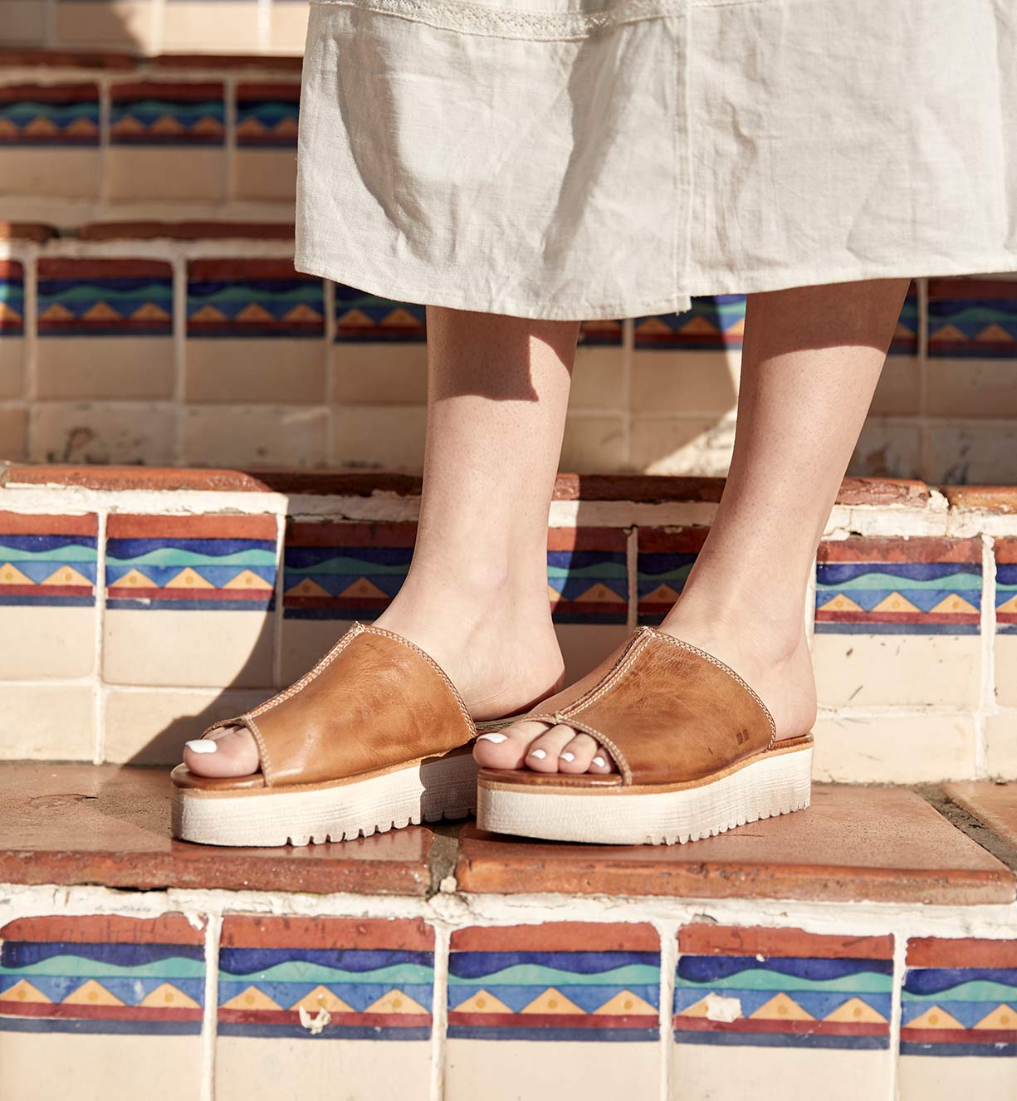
What depth would a depth sensor at the camera report for the surface at (632, 761)? Tell me briefly.

Depth: 1.153 m.

What depth would a depth sensor at the camera report for the blue wave pattern tile at (781, 989)? Tell me briefly.

Depth: 1.130 m.

What depth would a depth sensor at the camera report for the ridged rubber sole at (652, 807)? Tell me briefly.

Depth: 1.164 m.

What depth would a depth sensor at the camera report for the tan leather sandal at (655, 753)? Tell me briefly.

Depth: 1.164 m.

What depth would a depth sensor at the camera report for the surface at (857, 500)? Tell me briefly.

Depth: 1.429 m.

